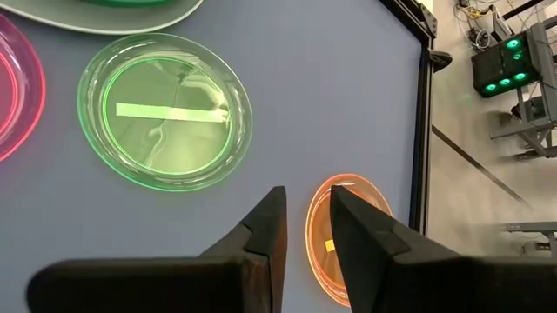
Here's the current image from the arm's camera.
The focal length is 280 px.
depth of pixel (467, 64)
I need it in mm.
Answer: Maybe 3145 millimetres.
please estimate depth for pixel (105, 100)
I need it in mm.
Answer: I'd say 243 millimetres.
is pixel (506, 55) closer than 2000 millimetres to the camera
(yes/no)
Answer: No
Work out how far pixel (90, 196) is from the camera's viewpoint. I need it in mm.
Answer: Somewhere near 220 millimetres.
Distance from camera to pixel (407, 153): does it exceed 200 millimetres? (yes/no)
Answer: Yes
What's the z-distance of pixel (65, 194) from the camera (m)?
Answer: 0.212 metres, roughly.
